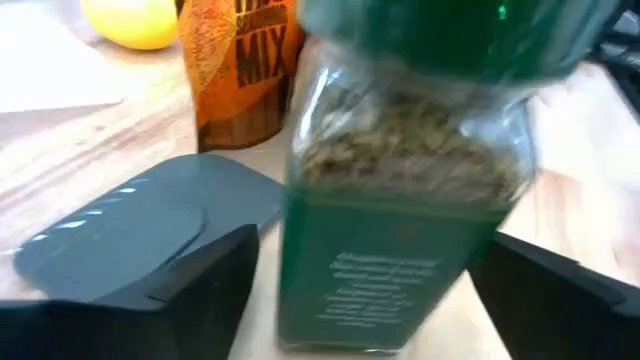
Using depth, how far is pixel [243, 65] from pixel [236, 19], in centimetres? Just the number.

2.0

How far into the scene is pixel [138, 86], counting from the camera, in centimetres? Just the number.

22.9

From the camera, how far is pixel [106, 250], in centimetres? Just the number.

12.3

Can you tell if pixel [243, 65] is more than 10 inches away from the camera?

no

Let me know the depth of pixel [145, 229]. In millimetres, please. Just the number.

134

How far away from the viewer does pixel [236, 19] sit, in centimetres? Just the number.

13.3

